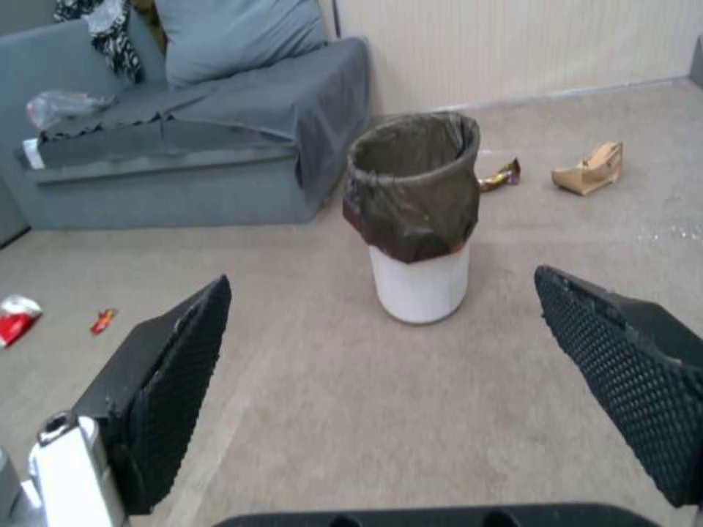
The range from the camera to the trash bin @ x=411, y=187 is 56.5 centimetres.
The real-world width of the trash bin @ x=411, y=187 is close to 23.8 centimetres.
